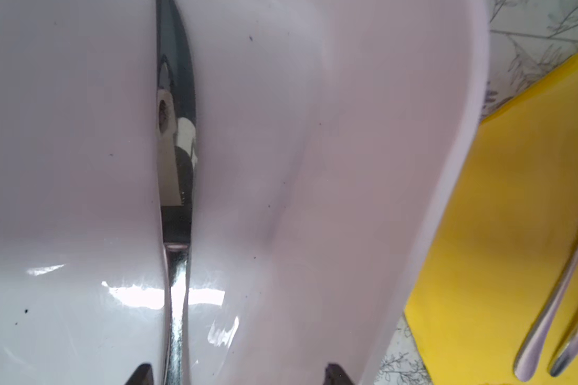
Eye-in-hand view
### If this photo were printed and then turned round through a full circle, which side would the silver knife seen at (177, 156) be on, right or left?
left

### If you stood in front of the camera looking at it, would the yellow paper napkin seen at (515, 233) be on your right?
no

